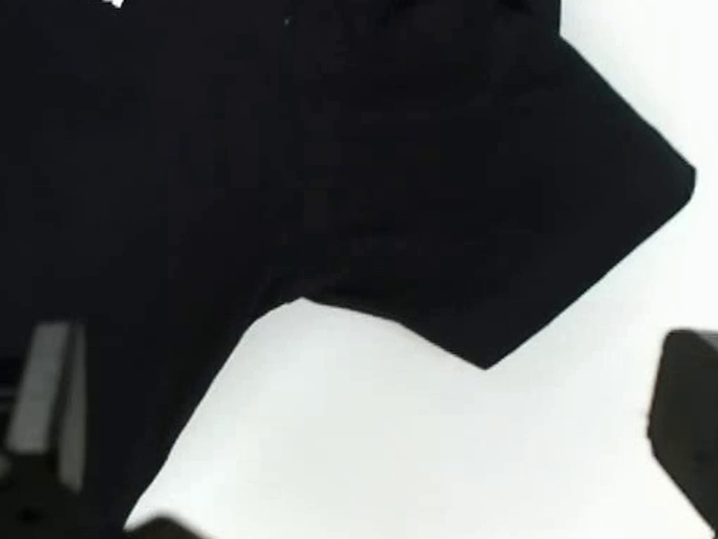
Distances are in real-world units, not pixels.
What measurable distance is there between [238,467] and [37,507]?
32.1cm

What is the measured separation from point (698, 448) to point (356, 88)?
25.0 cm

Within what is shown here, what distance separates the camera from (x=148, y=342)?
40.8 centimetres

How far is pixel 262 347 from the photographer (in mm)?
412

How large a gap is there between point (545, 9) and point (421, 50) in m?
0.04

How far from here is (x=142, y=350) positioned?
40.9 cm

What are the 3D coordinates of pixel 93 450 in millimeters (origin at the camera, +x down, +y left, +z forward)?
(74, 108, 416)

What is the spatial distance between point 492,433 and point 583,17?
158 millimetres

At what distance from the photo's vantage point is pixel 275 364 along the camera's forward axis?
41.3 cm

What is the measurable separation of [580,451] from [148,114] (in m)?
0.21

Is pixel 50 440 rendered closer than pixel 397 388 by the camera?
Yes

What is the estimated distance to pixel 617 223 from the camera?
39.7 centimetres

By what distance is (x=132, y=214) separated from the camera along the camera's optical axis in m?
0.40

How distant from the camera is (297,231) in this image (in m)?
0.40

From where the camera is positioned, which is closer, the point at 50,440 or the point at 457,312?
the point at 50,440

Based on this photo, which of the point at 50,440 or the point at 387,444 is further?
the point at 387,444

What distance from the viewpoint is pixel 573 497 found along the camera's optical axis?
0.43 meters

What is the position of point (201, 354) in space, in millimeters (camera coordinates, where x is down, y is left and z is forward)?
(34, 62, 410)

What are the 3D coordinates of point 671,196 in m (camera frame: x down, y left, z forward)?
(-0.026, -0.108, 0.394)

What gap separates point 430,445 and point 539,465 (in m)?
0.04

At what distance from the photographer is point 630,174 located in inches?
15.43
